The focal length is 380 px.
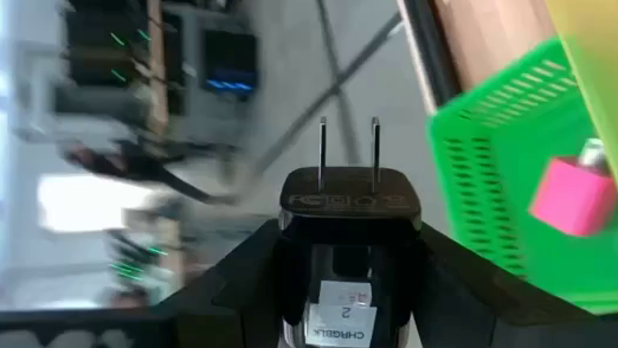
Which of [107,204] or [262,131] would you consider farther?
[107,204]

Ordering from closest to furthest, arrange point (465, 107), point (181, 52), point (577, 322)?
1. point (577, 322)
2. point (465, 107)
3. point (181, 52)

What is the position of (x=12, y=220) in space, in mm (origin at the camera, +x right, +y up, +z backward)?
(-2596, -409, -3347)

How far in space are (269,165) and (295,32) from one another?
107.4cm

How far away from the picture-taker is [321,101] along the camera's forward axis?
237.1 centimetres

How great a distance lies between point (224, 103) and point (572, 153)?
3.51 metres

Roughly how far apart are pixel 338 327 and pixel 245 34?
11.900ft

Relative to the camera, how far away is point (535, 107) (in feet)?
0.86

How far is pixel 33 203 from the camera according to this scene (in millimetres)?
3411

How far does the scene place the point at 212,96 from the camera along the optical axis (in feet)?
11.54

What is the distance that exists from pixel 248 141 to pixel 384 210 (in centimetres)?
371.0

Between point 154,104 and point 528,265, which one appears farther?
point 154,104

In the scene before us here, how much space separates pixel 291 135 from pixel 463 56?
2459mm

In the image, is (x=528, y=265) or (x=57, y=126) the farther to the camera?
(x=57, y=126)

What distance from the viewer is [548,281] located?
0.857 feet

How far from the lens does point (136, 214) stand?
3695mm

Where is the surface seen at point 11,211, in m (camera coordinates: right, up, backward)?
(-2.607, -0.326, -3.348)

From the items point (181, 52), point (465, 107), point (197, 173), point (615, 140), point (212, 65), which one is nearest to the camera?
point (615, 140)

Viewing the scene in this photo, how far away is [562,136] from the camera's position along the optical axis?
0.832 feet

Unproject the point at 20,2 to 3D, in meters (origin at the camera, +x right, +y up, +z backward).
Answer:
(-2.632, 1.562, -3.479)

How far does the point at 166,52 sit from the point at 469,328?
376.8 cm

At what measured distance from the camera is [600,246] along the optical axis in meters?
0.23

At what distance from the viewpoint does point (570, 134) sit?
250mm
